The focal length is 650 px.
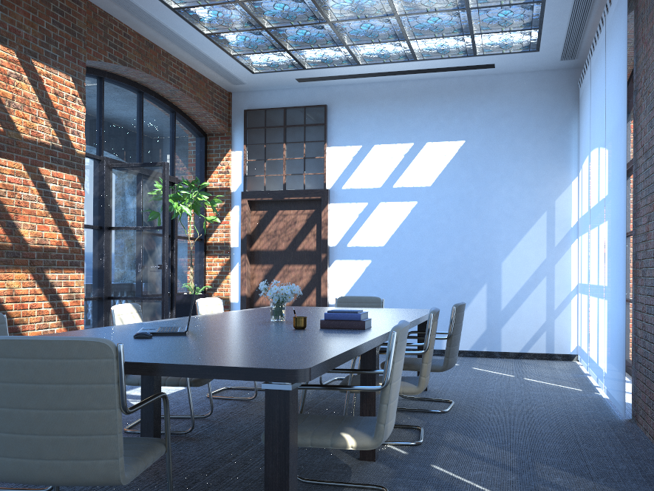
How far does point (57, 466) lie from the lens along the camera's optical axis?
94.7 inches

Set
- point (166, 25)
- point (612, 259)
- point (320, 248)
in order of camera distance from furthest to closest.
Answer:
point (320, 248) → point (166, 25) → point (612, 259)

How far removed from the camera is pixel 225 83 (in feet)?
32.4

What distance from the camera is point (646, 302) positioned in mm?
4734

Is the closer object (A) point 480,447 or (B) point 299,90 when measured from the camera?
(A) point 480,447

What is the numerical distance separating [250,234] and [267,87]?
2248 millimetres

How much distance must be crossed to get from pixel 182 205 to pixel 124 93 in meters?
1.56

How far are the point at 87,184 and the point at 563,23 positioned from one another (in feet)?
18.7

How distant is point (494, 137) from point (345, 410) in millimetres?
5962

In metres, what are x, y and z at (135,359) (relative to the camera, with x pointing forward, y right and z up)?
(2.63, -0.77, -0.46)

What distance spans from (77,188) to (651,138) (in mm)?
5244

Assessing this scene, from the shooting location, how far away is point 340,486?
3.51 meters

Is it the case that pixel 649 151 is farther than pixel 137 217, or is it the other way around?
pixel 137 217

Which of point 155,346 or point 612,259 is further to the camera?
point 612,259

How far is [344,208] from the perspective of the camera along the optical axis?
983 cm

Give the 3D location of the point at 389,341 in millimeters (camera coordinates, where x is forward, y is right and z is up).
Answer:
(2996, 289, -444)

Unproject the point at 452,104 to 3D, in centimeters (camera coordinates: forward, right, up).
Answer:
(946, 180, 201)

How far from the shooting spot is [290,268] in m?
10.1

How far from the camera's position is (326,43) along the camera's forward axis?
8207 millimetres

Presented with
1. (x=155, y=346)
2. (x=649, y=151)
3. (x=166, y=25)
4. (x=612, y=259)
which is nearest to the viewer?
(x=155, y=346)

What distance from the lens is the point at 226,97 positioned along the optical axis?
10.3 m

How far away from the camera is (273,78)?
31.7 feet

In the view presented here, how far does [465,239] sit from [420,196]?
0.91m
